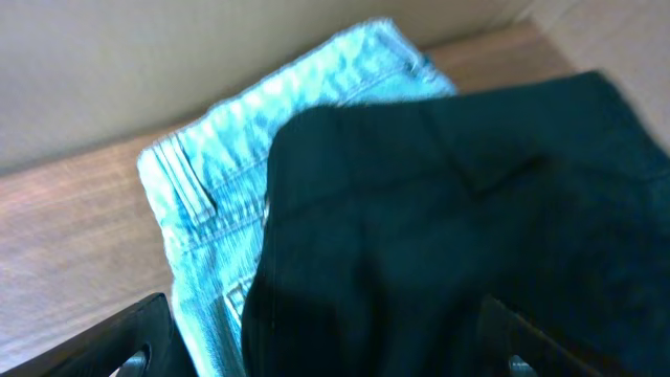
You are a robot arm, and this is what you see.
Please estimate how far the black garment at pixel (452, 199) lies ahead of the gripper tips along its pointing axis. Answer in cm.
About 8.0 centimetres.

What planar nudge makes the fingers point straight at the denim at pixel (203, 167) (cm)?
Slide 6.8 centimetres left and 0.7 centimetres up.

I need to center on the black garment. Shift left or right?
It's right for the black garment.

